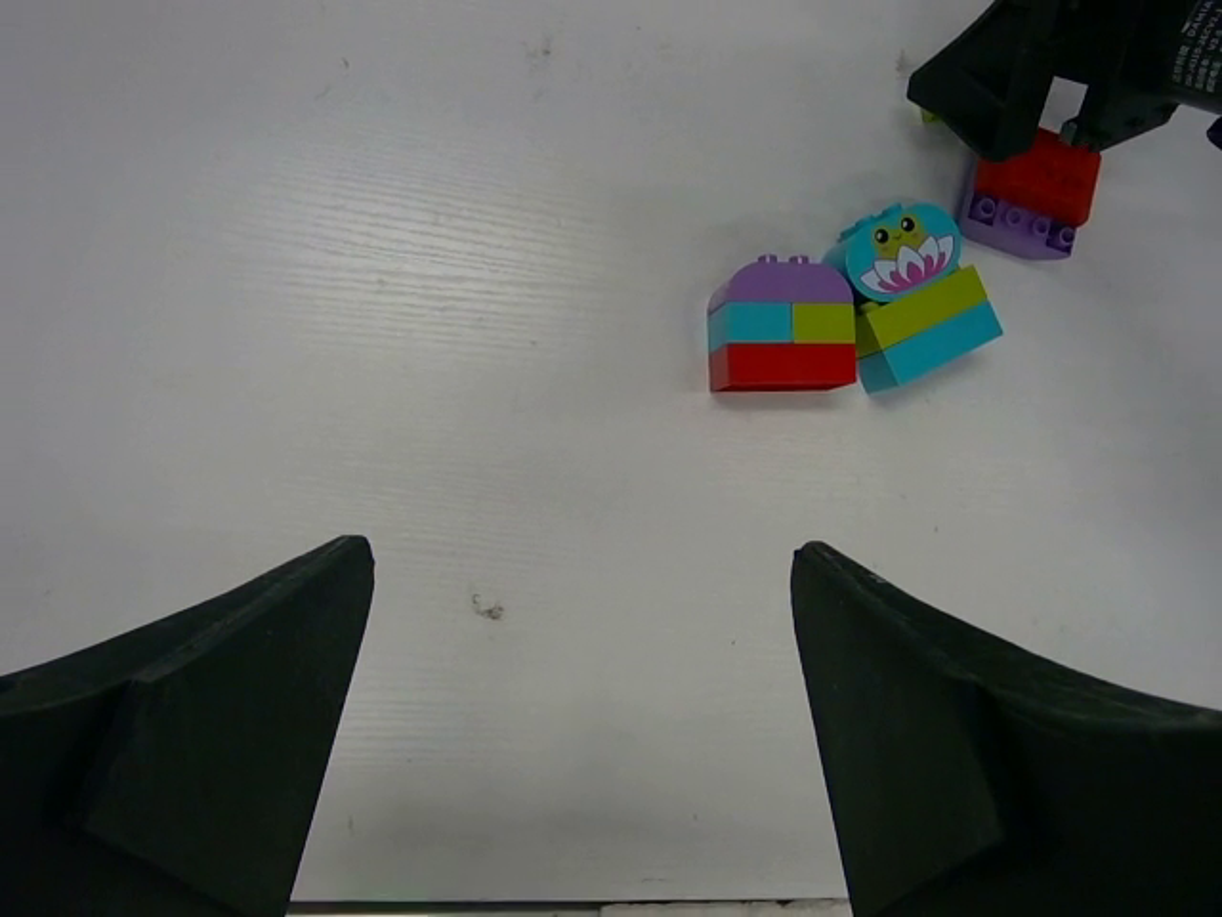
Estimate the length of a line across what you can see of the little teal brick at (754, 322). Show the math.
Actual size: about 3.9 cm
Endpoints: (708, 328), (791, 318)
Size in pixels = sqrt((791 - 708)^2 + (328 - 318)^2) = 84 px
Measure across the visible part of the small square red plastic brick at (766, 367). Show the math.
Actual size: about 6.7 cm
Endpoints: (711, 367), (856, 367)
Size in pixels = 856 - 711 = 145 px
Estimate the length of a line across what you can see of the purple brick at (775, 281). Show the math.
Actual size: about 5.6 cm
Endpoints: (726, 284), (843, 277)
Size in pixels = sqrt((843 - 726)^2 + (284 - 277)^2) = 117 px
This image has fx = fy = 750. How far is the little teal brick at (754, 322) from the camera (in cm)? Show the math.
Depth = focal length * actual size / size in pixels = 750 * 3.9 / 84 = 34.8 cm
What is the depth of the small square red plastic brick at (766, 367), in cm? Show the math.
Depth = focal length * actual size / size in pixels = 750 * 6.7 / 145 = 34.7 cm
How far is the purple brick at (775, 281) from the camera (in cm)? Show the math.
Depth = focal length * actual size / size in pixels = 750 * 5.6 / 117 = 35.9 cm
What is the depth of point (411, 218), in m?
0.35
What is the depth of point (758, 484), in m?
0.37
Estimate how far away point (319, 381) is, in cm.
34.2
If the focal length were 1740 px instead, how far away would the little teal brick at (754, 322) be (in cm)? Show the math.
Depth = focal length * actual size / size in pixels = 1740 * 3.9 / 84 = 80.8 cm
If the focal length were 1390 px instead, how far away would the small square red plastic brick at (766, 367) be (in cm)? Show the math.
Depth = focal length * actual size / size in pixels = 1390 * 6.7 / 145 = 64.2 cm
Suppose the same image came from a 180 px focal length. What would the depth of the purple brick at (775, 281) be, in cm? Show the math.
Depth = focal length * actual size / size in pixels = 180 * 5.6 / 117 = 8.6 cm
